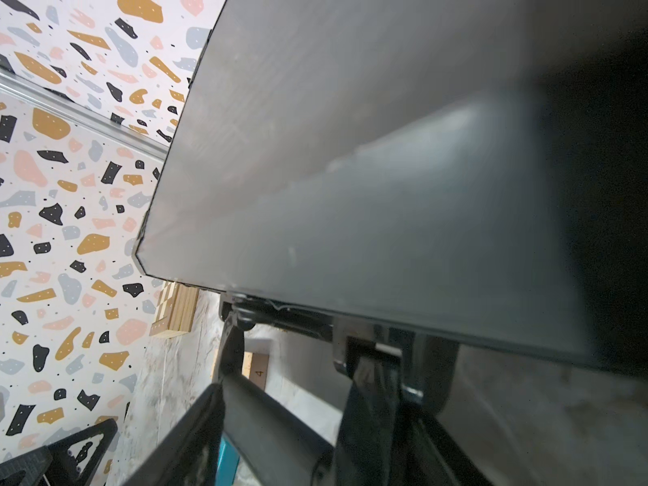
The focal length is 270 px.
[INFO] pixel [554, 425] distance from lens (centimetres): 8
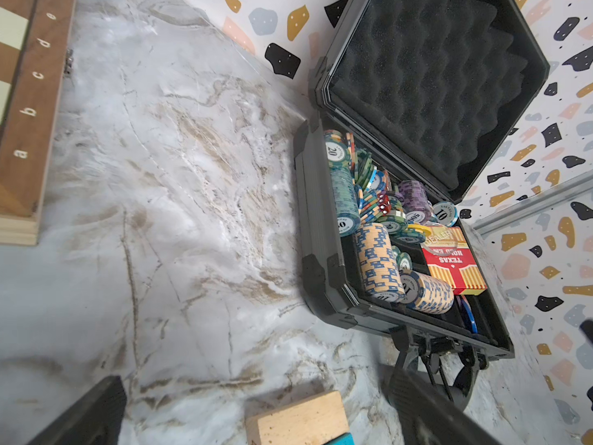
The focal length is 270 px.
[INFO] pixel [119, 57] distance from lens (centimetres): 22
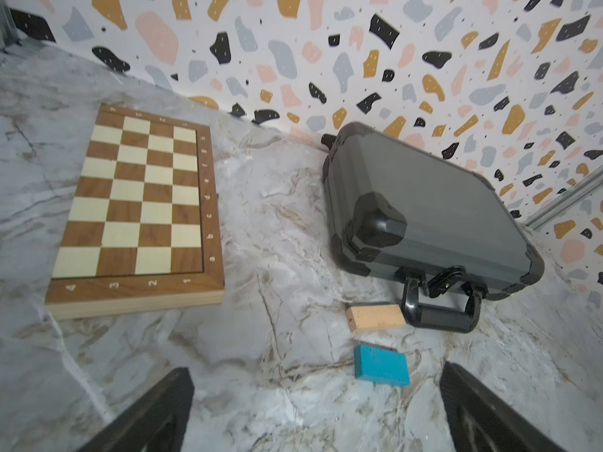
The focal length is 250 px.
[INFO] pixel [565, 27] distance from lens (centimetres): 40
